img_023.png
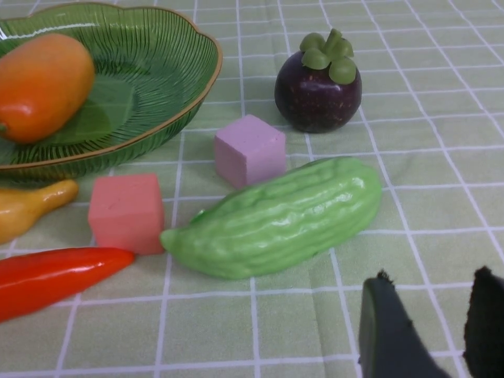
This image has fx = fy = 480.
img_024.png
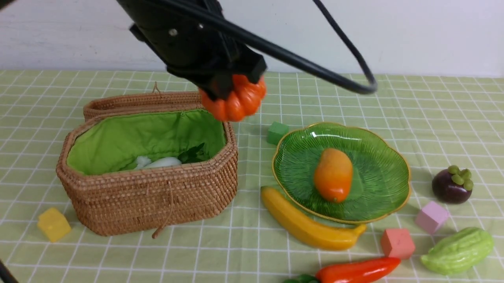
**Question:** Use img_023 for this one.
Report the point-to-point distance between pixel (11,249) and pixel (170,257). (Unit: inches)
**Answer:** Around 4.0 inches.

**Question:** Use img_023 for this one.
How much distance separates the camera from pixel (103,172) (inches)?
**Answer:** Around 13.4 inches.

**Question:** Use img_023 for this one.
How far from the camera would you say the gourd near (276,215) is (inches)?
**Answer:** Around 9.7 inches.

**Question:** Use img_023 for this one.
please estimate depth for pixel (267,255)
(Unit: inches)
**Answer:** Around 9.8 inches.

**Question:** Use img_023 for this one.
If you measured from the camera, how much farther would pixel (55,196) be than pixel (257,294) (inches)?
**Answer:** Around 1.7 inches.

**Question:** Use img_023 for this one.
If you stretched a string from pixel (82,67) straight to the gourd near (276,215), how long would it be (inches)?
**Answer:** Around 8.8 inches.

